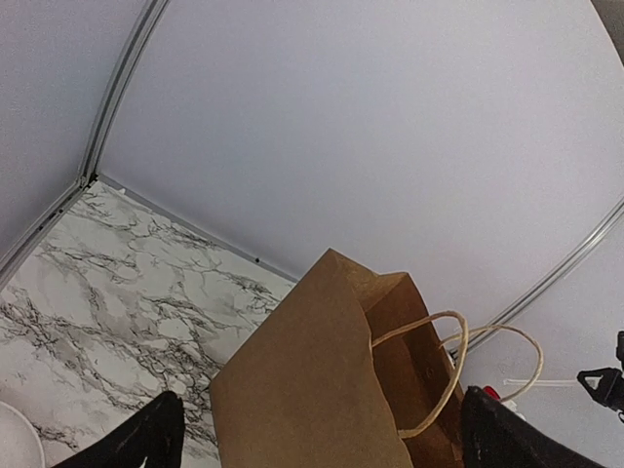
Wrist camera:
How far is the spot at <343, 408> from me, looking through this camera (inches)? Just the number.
9.3
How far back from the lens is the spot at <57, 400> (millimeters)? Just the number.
278
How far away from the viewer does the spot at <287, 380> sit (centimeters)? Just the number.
29.8
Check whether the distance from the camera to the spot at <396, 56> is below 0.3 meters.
No.
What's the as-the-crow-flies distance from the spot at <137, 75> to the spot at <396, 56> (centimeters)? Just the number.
47.4
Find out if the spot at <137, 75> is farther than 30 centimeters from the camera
Yes.
